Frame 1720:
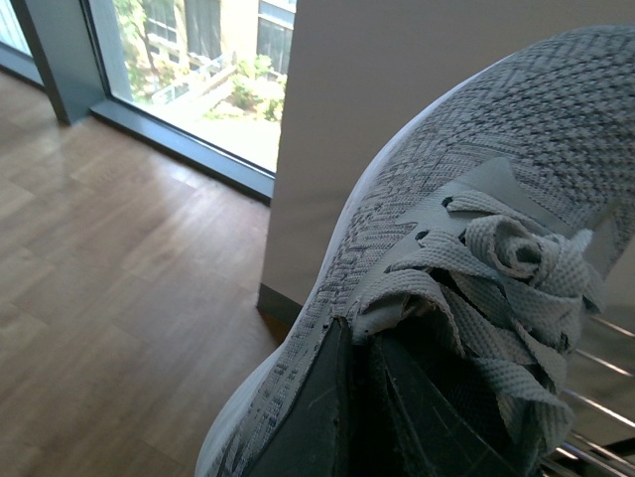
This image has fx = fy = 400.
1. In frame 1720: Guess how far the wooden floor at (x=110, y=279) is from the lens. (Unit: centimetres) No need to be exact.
94 centimeters
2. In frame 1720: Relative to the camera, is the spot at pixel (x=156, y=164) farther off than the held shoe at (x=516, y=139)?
yes
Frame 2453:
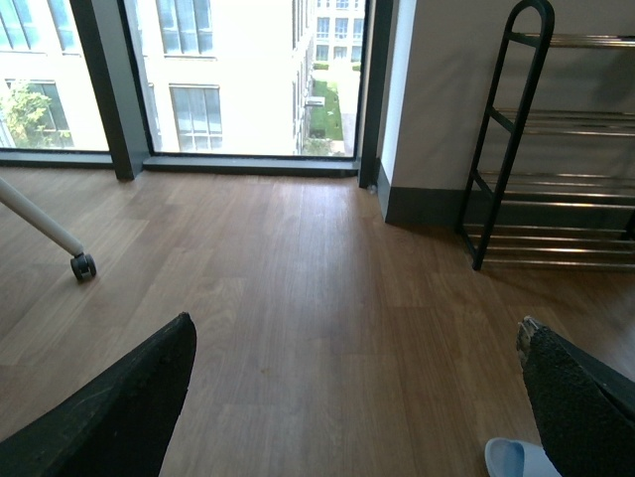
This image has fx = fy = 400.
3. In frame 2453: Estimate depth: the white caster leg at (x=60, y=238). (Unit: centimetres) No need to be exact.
89 centimeters
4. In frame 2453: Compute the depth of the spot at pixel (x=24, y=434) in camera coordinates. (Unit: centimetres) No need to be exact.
6 centimeters
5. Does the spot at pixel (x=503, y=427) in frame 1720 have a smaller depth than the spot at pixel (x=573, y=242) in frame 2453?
yes
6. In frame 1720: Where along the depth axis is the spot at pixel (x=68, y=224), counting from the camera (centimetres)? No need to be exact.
103 centimeters
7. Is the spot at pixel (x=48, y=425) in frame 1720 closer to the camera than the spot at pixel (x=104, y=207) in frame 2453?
yes
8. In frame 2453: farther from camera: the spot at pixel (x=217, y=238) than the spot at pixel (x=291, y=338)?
yes
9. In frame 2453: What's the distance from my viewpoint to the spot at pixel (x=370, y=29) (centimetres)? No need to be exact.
119 centimeters
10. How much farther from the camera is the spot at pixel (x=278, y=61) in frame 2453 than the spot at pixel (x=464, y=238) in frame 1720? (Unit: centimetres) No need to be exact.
132 centimeters
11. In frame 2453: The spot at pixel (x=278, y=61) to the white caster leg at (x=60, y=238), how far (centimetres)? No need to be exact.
94 centimeters
